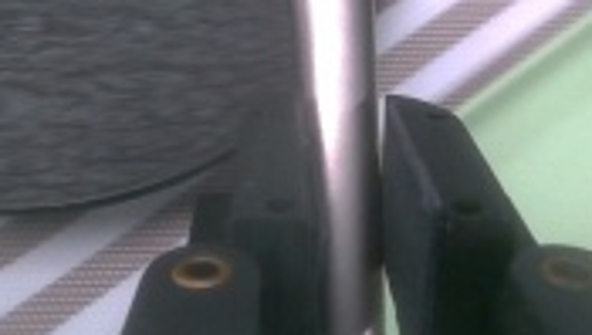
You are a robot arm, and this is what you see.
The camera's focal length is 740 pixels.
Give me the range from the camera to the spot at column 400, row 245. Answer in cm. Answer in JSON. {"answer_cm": 8.8}
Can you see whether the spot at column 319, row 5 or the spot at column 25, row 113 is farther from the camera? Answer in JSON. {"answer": "spot at column 25, row 113"}
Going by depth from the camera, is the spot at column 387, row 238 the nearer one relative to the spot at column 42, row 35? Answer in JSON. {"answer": true}
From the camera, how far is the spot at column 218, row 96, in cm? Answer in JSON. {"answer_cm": 20.2}
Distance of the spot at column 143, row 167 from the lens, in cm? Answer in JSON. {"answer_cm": 19.0}
